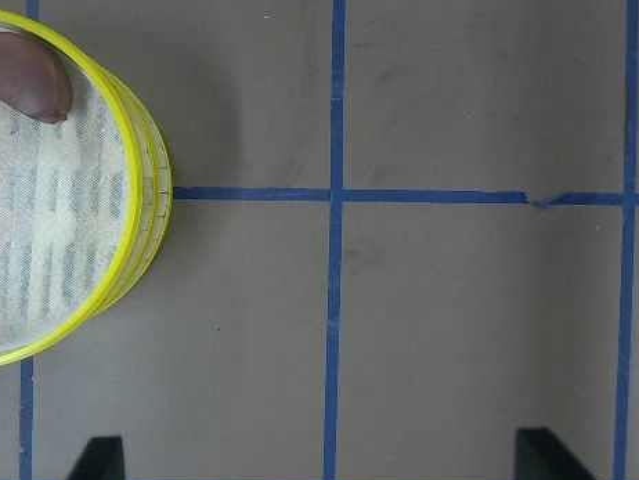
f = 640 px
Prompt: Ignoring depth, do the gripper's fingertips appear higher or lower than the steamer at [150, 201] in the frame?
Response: In the frame, the gripper's fingertips appear lower than the steamer at [150, 201].

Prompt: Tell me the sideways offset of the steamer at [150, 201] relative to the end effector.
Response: Maybe 9.1 cm left.

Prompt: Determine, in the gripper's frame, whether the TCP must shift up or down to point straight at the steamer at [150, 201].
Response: Move up.

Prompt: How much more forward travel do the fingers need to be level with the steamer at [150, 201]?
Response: Close to 27.1 cm.

